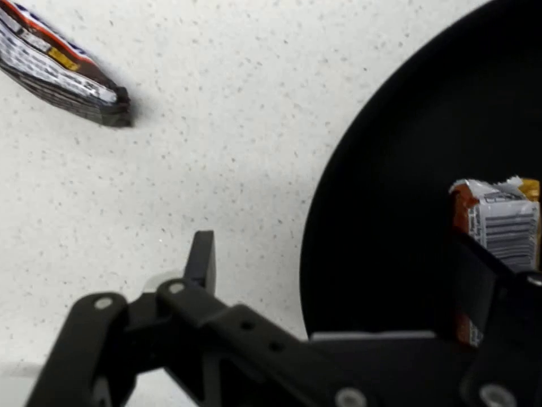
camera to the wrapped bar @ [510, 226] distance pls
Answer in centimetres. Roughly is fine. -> About 23 centimetres.
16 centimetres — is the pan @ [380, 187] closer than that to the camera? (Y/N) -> N
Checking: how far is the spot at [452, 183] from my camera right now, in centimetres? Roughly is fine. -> About 25 centimetres.
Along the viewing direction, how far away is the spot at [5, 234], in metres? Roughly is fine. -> Close to 0.29 metres.
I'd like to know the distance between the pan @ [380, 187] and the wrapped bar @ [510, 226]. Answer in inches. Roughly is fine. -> roughly 3 inches
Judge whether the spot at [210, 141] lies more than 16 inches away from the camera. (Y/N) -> N
